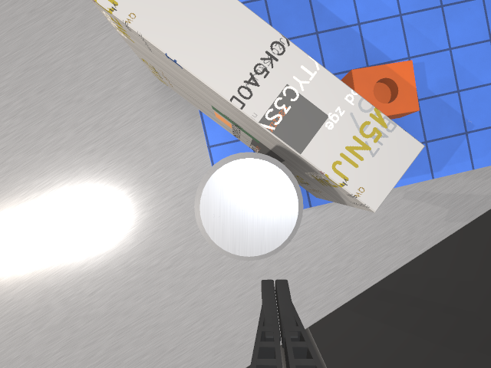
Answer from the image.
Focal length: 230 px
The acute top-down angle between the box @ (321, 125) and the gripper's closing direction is 38°.
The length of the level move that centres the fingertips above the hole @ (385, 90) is 19cm.
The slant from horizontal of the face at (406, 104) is 0°.
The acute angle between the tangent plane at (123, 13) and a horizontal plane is 0°.
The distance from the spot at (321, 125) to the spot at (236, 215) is 8cm.
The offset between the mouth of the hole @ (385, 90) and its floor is 1cm.
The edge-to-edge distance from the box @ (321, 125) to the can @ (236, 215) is 1cm.
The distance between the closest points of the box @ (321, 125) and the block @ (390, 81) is 3cm.
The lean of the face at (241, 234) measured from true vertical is 90°.
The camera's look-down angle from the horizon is 88°.
